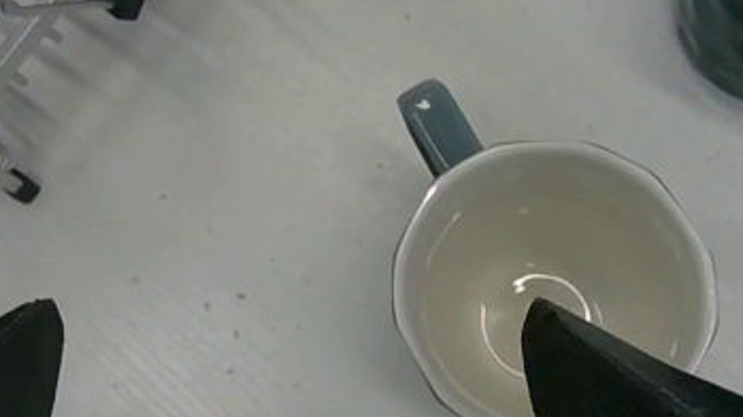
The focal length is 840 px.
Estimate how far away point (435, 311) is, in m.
0.253
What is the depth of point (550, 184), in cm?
23.6
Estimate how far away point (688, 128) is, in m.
0.328
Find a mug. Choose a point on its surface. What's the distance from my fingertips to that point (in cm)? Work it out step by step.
Where the fingertips would meet: at (285, 307), depth ≈ 14.9 cm
Mug: at (571, 226), depth ≈ 24.7 cm
Forward = object depth − fingertip depth = 24.7 − 14.9 = 9.8 cm
Right of the fingertips ≈ 8.3 cm
Down from the fingertips ≈ -1.2 cm
Total distance = √(forward² + right² + down²) = √(9.8² + 8.3² + (-1.2)²) = 12.9 cm
